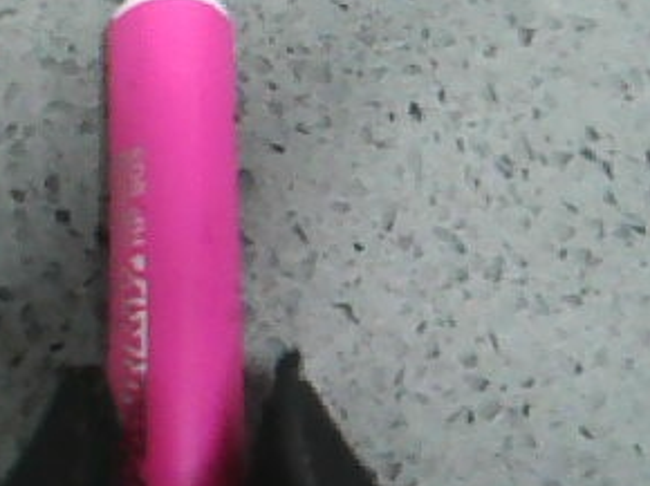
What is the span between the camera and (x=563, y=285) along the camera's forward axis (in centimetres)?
14.6

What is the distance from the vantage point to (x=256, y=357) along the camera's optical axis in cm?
13.6

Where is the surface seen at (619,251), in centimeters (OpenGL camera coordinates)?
(3.7, -0.1, -14.8)

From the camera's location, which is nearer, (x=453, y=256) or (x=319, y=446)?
(x=319, y=446)

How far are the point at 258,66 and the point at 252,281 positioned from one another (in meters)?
0.029

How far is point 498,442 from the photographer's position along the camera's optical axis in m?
0.139

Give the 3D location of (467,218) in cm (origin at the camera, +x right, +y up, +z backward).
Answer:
(1.8, 0.3, -14.6)

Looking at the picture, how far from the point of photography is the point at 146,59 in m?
0.119

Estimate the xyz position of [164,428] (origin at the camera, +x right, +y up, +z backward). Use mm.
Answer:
(-15, -18, -107)

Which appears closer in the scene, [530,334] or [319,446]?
[319,446]

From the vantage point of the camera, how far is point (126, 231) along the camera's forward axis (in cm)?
11.5

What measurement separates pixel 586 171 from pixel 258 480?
0.226 ft

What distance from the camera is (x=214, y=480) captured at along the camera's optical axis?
10.8 cm

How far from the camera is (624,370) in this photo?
0.473ft

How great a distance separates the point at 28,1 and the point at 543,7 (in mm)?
71

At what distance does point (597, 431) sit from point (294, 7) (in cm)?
6.6

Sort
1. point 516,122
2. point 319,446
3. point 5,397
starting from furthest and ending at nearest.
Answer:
1. point 516,122
2. point 5,397
3. point 319,446

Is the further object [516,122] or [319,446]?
[516,122]

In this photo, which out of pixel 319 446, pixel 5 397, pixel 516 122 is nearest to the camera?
pixel 319 446

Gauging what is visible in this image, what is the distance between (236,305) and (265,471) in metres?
0.022

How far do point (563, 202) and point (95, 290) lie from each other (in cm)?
6.1

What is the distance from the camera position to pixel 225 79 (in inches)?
4.85

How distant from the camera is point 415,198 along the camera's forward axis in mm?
145
